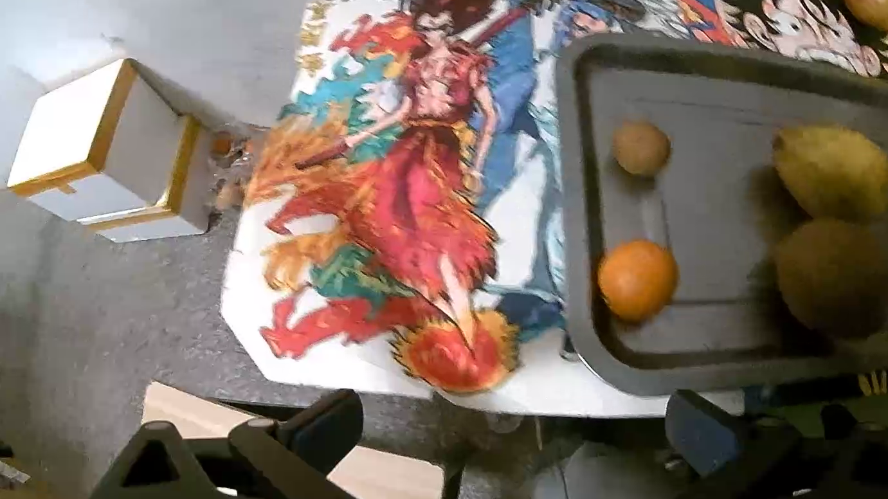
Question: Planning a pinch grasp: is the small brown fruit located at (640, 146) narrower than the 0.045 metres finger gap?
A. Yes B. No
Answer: A

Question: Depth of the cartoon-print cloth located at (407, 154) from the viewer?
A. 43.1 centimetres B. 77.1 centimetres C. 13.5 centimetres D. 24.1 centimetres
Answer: D

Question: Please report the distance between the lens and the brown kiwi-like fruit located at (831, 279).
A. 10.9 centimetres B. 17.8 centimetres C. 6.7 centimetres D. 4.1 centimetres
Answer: B

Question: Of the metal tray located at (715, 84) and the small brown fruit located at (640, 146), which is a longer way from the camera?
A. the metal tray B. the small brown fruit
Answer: A

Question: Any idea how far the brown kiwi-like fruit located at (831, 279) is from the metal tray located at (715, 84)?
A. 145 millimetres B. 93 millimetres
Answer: A

